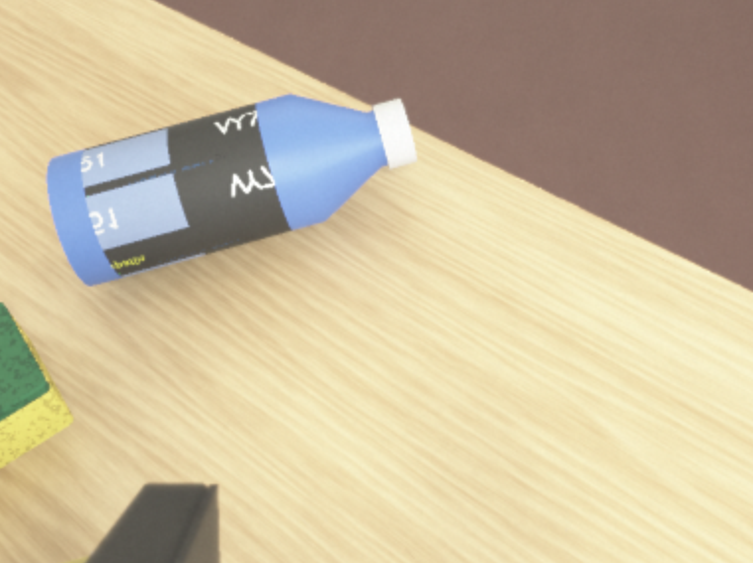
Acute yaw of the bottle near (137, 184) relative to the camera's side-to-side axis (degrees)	12 deg
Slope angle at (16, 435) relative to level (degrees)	90 deg
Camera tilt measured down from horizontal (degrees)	50 deg
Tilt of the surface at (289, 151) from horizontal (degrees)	38 deg
